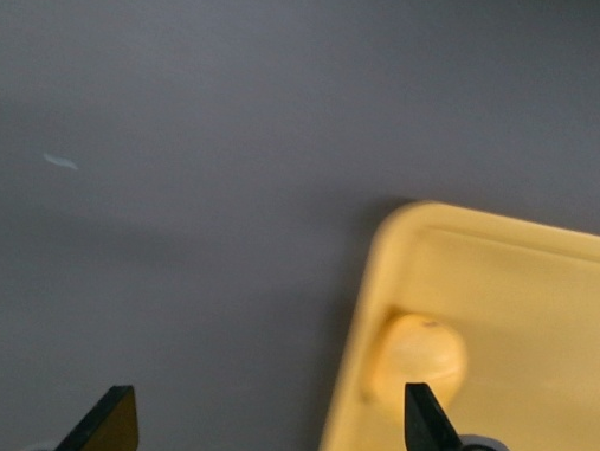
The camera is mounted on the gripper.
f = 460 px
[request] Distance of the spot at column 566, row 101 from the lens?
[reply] roughly 30.5 cm
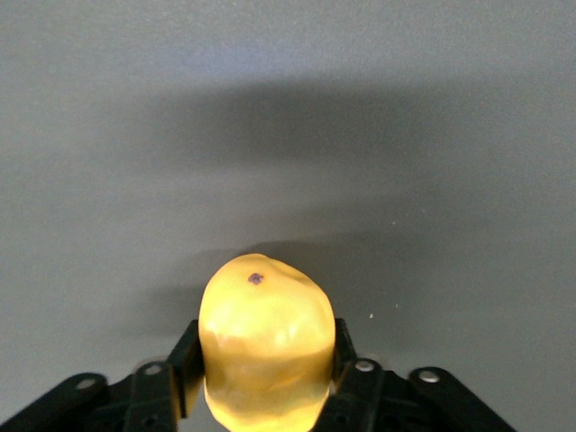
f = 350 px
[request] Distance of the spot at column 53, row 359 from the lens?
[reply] roughly 18.5 cm
